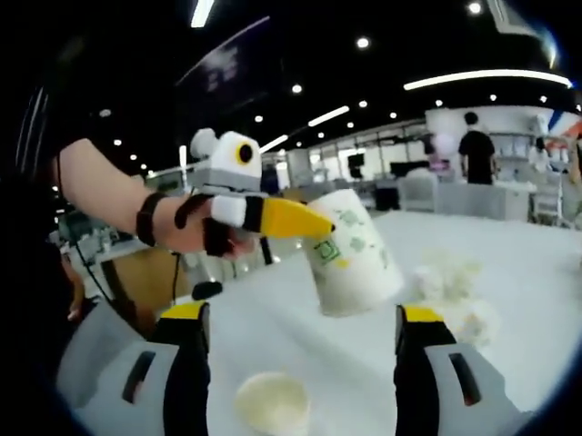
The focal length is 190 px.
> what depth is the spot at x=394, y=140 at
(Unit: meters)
Its depth is about 5.190 m.
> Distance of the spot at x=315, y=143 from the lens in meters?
The camera is 5.930 m from the spot at x=315, y=143.
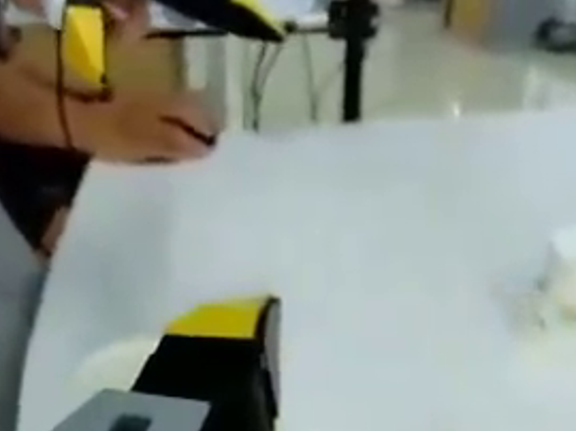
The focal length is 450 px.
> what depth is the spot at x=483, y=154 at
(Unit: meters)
Its depth is about 0.536 m.
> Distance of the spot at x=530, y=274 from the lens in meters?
The camera is 0.341 m from the spot at x=530, y=274.
